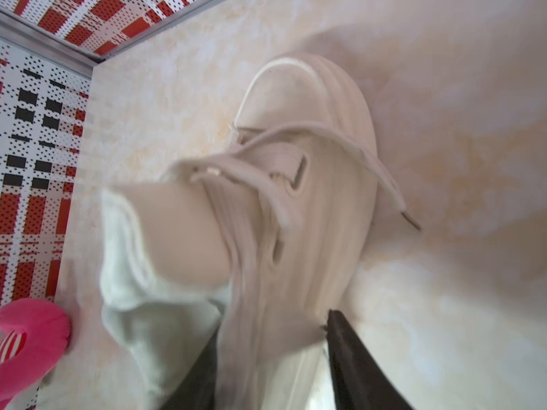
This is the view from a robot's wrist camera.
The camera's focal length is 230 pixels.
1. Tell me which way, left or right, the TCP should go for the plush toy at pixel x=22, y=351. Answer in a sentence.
With the gripper as reference, the plush toy at pixel x=22, y=351 sits to the left.
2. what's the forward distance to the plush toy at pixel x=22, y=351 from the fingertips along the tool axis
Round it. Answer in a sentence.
Along the tool axis, the plush toy at pixel x=22, y=351 sits beyond the tool tip by 12 cm.
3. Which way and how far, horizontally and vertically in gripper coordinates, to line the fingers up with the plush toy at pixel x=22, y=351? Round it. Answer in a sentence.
The sideways and vertical offset from the gripper's axis to the plush toy at pixel x=22, y=351 is 34 cm left and 21 cm down.
